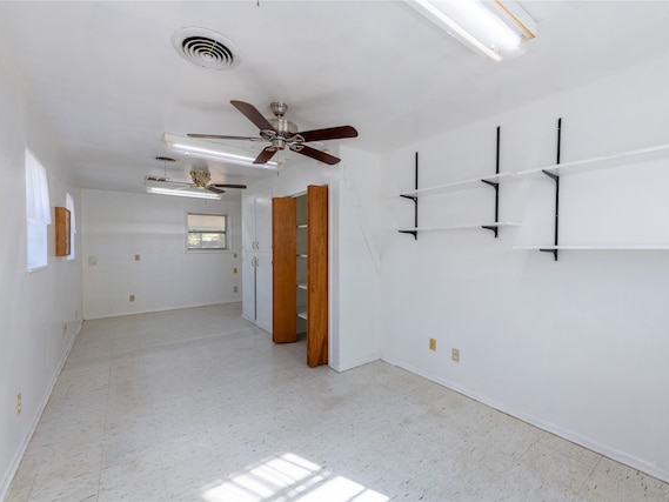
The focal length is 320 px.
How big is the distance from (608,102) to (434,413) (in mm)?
2467

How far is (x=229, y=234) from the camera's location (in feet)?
23.7

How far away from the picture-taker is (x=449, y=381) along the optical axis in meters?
2.95

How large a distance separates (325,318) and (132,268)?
467 centimetres

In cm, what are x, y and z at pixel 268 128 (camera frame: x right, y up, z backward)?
(-42, 79, -203)

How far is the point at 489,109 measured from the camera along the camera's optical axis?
96.3 inches

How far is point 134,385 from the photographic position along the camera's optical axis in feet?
9.94

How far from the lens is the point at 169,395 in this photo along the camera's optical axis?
111 inches

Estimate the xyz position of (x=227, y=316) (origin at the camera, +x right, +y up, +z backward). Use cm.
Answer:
(-197, -121, -583)

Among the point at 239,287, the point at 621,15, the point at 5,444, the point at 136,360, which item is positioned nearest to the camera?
the point at 621,15

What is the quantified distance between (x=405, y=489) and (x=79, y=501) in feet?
5.68

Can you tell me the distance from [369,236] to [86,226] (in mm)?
5322

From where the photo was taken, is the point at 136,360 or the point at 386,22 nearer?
the point at 386,22

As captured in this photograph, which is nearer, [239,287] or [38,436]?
[38,436]

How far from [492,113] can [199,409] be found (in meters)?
3.35

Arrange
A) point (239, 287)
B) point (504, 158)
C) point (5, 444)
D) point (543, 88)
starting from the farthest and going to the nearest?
point (239, 287) > point (504, 158) > point (543, 88) > point (5, 444)

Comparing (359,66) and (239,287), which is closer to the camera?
(359,66)

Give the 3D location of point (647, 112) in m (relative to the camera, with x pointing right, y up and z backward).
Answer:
(1.83, 0.81, -1.86)

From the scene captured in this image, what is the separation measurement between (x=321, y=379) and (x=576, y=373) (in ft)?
6.84

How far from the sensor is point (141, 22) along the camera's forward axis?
1481 mm

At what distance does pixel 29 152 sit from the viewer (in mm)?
2319

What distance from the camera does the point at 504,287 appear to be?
254 cm

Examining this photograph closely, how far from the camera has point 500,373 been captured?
2.58 metres
